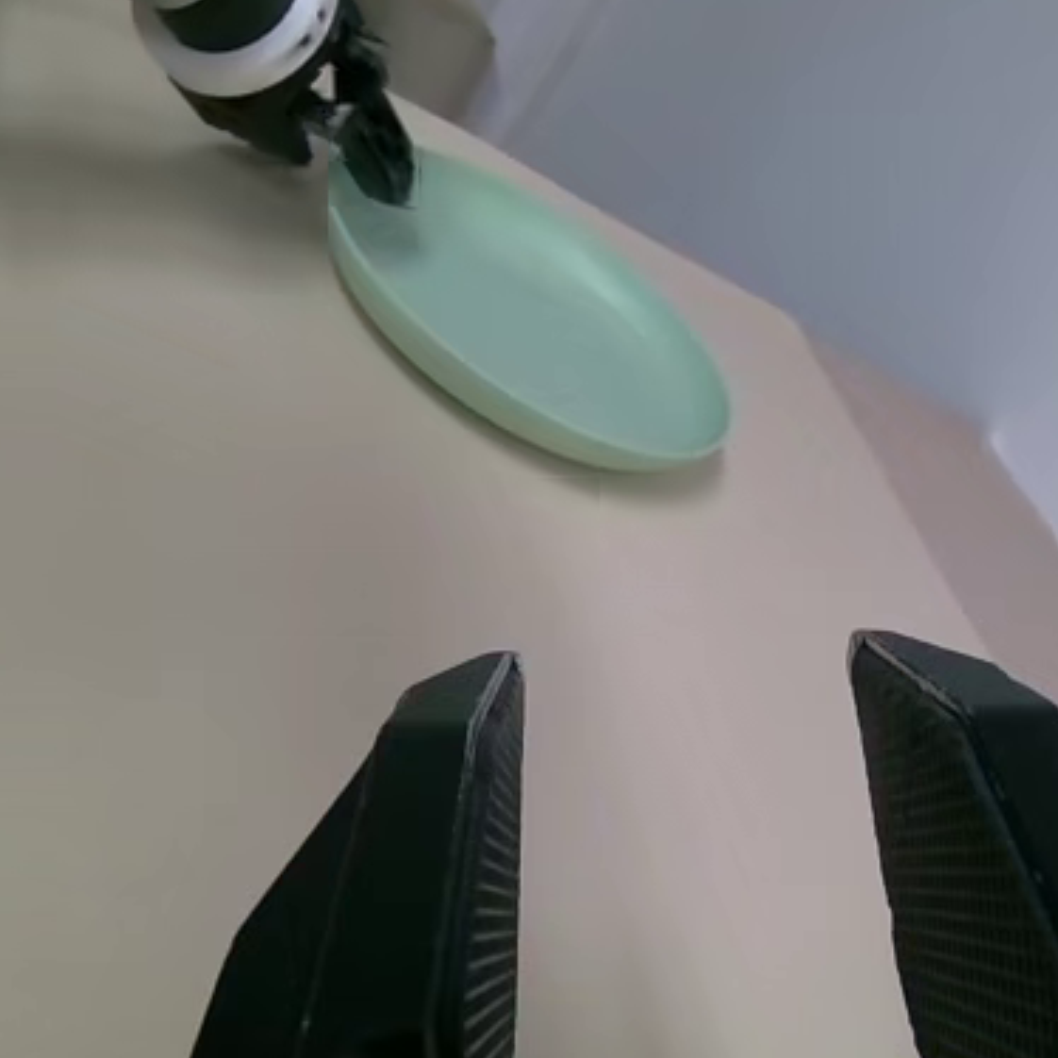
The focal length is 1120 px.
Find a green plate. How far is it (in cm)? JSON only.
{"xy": [530, 289], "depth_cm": 52.2}
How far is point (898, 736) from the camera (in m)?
0.09
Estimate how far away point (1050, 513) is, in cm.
75.1
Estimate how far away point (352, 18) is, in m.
0.38
